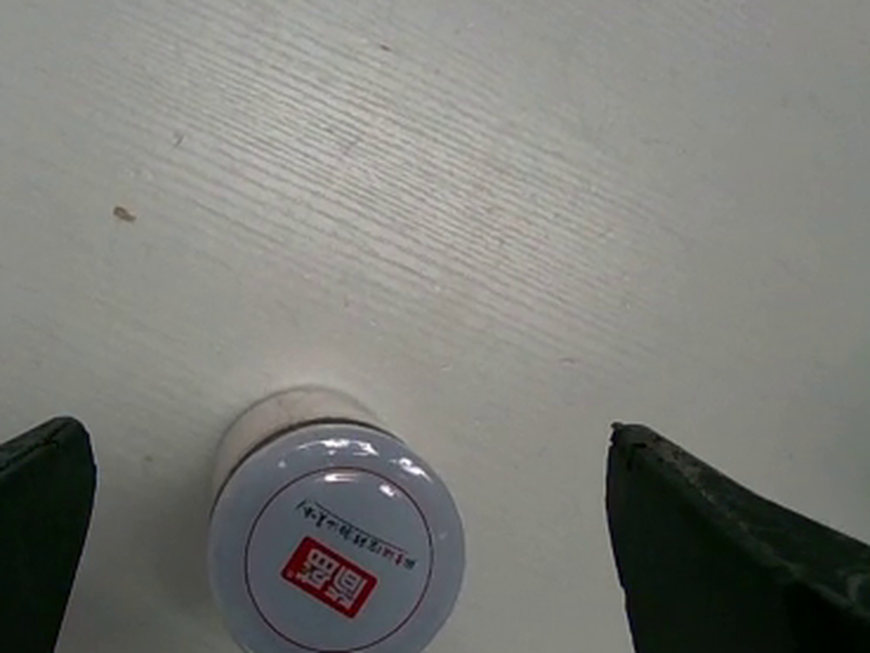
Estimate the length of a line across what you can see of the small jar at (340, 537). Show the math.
Physical size ~ 5.9 cm
Endpoints: (211, 537), (463, 537)
Size in pixels = 463 - 211 = 252 px
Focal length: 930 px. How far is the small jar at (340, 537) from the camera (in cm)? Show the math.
Distance = focal length * physical size / size in pixels = 930 * 5.9 / 252 = 21.8 cm
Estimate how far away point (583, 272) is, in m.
0.323
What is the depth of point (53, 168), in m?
0.292
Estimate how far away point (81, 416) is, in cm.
29.7
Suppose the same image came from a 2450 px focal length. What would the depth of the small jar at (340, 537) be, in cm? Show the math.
Distance = focal length * physical size / size in pixels = 2450 * 5.9 / 252 = 57.4 cm
